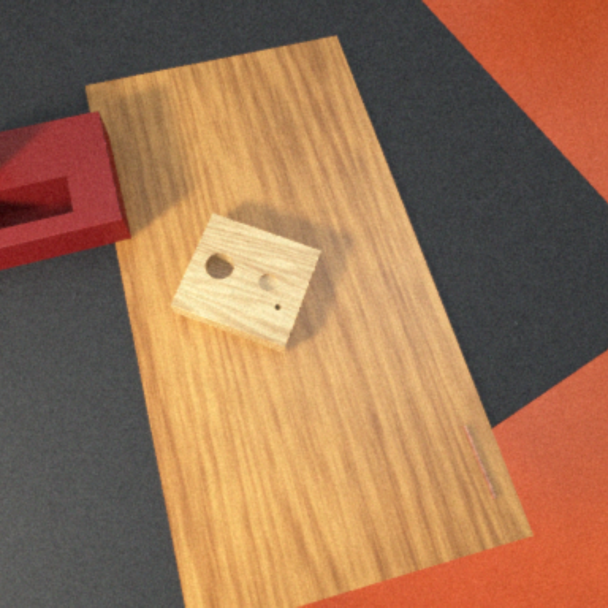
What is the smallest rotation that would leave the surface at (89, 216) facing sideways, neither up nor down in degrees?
89
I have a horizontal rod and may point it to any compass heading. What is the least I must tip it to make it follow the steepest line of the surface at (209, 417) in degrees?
0
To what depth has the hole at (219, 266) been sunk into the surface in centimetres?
1.4
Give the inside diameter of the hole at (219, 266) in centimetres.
2.0
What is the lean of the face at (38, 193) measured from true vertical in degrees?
0
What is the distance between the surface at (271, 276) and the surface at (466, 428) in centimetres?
16.5
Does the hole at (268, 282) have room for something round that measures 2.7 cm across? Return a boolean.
false
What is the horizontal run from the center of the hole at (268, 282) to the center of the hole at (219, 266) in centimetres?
3.6
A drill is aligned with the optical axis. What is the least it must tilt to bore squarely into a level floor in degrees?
19
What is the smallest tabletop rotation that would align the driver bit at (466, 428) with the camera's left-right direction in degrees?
72
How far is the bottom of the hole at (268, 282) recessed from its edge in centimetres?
0.4
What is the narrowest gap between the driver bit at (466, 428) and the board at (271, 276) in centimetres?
12.7
